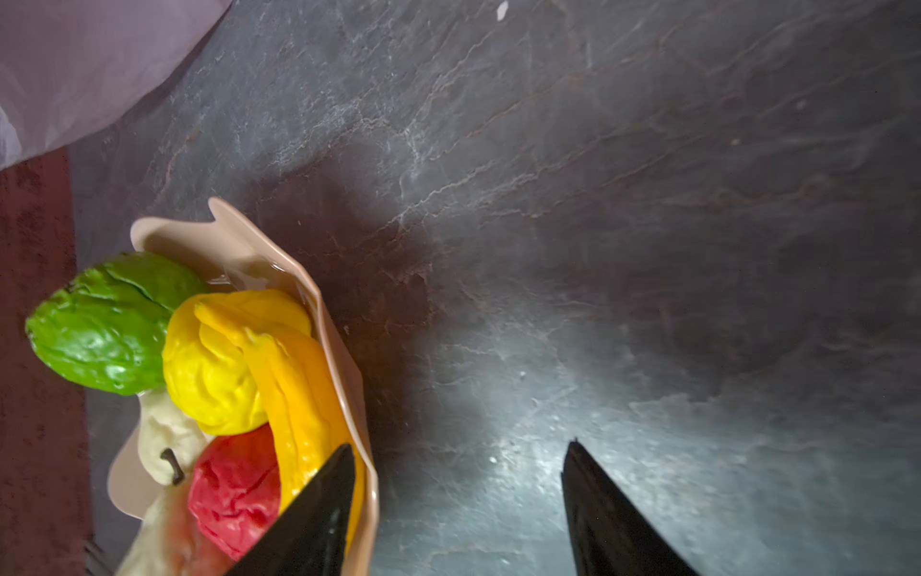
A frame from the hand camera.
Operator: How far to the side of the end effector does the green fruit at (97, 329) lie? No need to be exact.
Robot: left 17 cm
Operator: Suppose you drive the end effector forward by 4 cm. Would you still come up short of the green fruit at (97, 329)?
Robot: yes
